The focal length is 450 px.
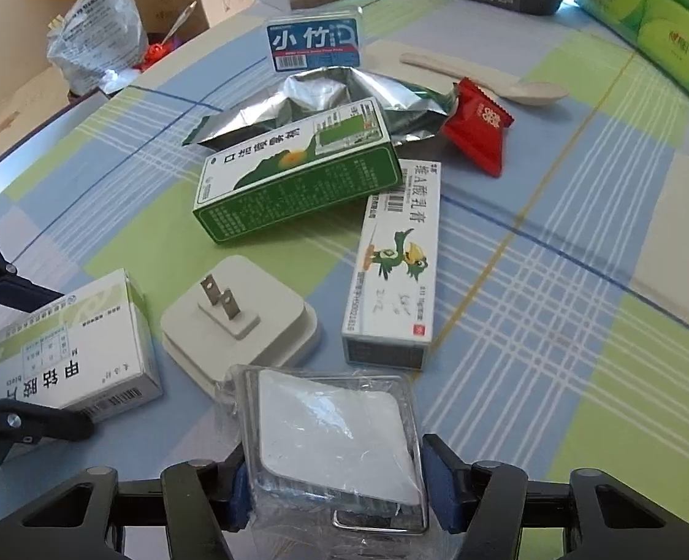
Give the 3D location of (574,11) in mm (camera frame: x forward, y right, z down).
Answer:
(457, 285, -348)

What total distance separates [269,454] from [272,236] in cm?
17.1

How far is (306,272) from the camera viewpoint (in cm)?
25.2

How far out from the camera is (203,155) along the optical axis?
329 mm

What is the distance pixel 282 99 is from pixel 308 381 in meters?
0.21

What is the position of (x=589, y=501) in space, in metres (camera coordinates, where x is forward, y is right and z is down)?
(0.069, 0.046, 0.040)

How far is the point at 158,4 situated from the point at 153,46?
0.583ft

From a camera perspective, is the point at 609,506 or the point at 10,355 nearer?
the point at 609,506

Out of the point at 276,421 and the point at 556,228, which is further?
the point at 556,228

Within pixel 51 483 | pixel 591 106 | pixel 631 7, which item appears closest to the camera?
pixel 51 483

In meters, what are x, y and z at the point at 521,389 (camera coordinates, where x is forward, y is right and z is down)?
(0.198, 0.083, 0.049)

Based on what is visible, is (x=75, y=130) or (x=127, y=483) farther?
(x=75, y=130)

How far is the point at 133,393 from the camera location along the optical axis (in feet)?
0.66

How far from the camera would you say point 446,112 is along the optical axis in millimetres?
268

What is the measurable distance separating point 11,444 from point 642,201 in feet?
1.26

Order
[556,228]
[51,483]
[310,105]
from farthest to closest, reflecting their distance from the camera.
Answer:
[310,105], [556,228], [51,483]

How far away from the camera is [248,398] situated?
130mm

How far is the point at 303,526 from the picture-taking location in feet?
0.36

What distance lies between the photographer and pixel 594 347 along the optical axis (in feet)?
0.68

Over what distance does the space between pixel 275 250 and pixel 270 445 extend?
0.522ft

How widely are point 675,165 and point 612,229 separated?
0.11 m

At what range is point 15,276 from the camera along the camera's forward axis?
0.21 m

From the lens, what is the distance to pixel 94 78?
928mm
